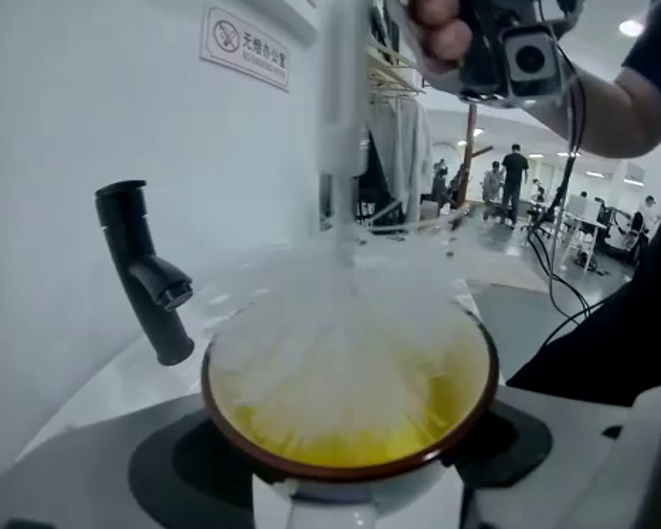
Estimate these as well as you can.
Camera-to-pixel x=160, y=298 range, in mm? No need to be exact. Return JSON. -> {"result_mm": 117}
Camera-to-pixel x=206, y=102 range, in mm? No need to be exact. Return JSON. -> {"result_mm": 271}
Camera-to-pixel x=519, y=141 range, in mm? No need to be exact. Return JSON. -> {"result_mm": 2574}
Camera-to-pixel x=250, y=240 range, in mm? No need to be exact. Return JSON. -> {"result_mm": 424}
